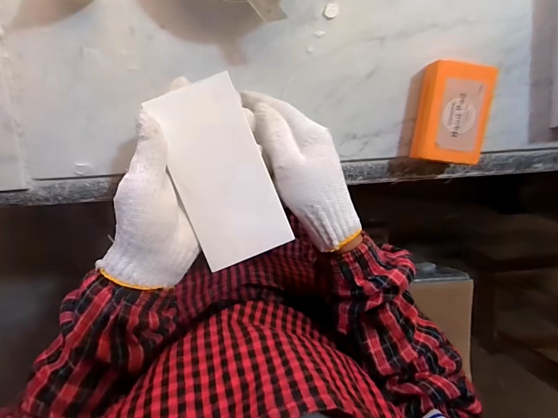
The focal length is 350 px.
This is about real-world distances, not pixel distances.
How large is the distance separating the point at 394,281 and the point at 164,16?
324 mm

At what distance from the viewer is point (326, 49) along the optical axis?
0.351 meters

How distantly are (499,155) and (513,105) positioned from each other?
0.173 feet

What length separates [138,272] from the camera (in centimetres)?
26.8

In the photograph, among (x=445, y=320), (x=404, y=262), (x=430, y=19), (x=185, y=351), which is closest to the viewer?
(x=185, y=351)

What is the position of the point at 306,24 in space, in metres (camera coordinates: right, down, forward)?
(0.027, -0.181, 0.345)

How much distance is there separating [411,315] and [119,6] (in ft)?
1.311

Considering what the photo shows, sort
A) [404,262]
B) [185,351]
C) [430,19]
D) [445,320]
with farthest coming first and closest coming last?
1. [445,320]
2. [430,19]
3. [404,262]
4. [185,351]

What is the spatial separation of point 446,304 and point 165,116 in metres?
0.598

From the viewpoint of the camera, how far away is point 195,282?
1.381 feet

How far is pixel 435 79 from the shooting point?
33.4cm

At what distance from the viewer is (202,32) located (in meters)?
0.342

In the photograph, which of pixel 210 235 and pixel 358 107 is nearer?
pixel 210 235

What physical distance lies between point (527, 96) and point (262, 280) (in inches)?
13.42

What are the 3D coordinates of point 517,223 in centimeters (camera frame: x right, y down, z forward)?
(88.5, 5.5, 131.1)

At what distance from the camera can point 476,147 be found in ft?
1.134

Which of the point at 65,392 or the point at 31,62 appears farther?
the point at 31,62

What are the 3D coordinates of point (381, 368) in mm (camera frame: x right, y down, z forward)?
(92, 144, 316)

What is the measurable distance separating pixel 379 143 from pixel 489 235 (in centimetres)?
131.6

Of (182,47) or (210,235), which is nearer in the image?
(210,235)

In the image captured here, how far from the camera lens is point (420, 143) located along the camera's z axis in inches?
13.79

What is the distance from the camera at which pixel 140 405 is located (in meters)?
0.234

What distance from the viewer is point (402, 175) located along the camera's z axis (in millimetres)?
389
